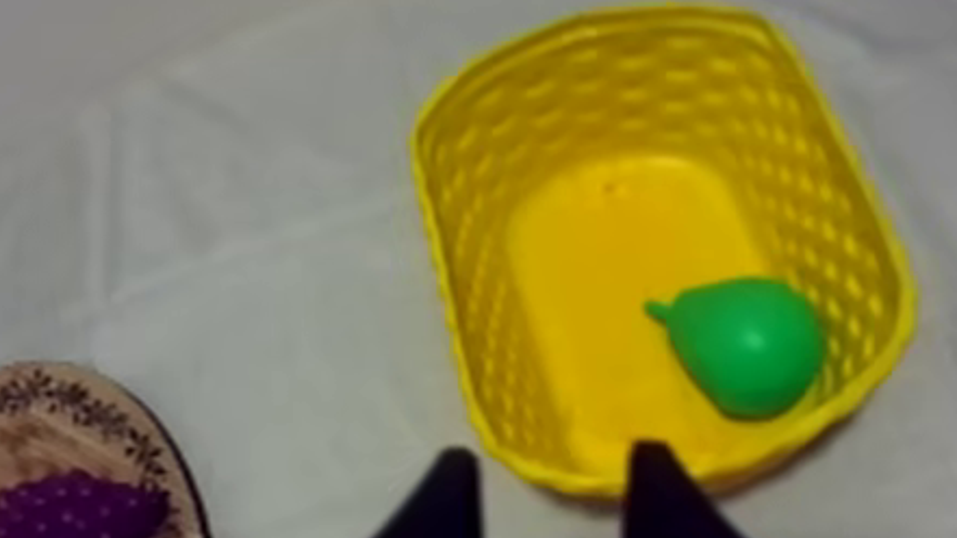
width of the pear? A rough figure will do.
approx. 62 mm
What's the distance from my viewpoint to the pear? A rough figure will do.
approx. 367 mm
